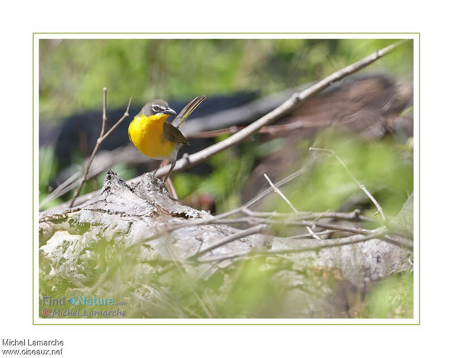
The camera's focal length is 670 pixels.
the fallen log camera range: 0.934 metres
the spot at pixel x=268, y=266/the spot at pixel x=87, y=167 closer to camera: The spot at pixel x=268, y=266
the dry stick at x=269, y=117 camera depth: 1.045 metres
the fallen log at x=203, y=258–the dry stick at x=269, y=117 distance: 0.254 metres
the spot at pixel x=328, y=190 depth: 0.962 metres
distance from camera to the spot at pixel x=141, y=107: 1.053 metres
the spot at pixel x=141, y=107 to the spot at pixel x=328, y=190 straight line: 0.319 metres
